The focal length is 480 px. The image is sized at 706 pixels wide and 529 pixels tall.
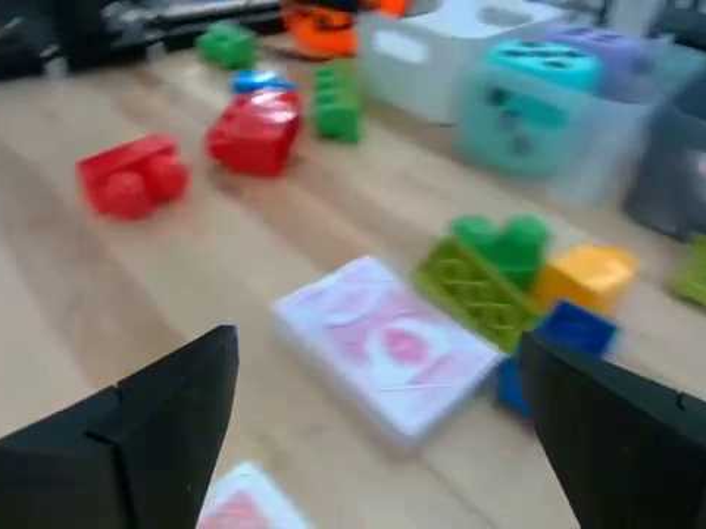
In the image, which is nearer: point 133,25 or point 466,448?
point 466,448

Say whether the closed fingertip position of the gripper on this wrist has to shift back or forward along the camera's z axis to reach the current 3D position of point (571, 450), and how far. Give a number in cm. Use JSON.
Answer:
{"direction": "back", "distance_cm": 2.2}

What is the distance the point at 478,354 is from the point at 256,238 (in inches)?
6.07

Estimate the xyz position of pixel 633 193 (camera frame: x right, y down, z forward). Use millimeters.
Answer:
(202, -51, 353)

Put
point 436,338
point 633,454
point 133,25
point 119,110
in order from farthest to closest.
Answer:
point 133,25, point 119,110, point 436,338, point 633,454

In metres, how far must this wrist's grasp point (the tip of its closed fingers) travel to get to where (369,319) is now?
0.125

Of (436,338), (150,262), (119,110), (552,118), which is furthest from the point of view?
(119,110)

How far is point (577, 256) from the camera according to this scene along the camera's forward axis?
0.874ft

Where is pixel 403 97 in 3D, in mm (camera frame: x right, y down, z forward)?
(48, -160, 464)

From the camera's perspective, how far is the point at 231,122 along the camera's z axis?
362mm

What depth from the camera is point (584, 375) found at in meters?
0.084

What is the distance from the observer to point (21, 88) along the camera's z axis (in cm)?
43.8

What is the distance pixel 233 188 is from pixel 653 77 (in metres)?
0.396

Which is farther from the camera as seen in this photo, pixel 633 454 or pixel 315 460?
pixel 315 460

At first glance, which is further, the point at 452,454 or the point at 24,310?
the point at 24,310

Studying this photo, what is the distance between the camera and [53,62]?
1.519ft

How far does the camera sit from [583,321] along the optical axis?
9.56 inches

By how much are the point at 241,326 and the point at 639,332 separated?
217mm

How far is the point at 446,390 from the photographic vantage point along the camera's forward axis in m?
0.208

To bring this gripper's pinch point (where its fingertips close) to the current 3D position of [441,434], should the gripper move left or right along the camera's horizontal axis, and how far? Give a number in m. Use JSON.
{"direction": "right", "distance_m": 0.032}

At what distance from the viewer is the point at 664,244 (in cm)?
33.9

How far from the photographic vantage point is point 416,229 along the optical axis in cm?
32.6

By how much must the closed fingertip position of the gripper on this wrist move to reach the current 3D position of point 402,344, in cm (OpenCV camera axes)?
(1.6, 1.8, 11.5)

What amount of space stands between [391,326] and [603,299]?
11.3 cm

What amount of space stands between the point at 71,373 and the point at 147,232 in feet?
0.353

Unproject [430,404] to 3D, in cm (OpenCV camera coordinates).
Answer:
(3.2, 5.9, 20.1)

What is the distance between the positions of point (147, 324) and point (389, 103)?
1.106 feet
